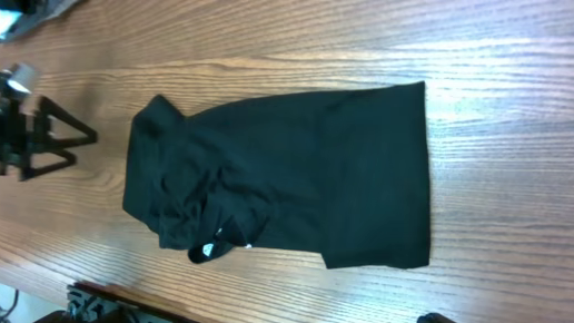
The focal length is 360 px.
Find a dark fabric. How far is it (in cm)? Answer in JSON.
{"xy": [288, 172], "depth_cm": 41.6}
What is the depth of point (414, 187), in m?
0.363
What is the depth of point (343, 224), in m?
0.385
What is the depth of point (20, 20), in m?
0.569
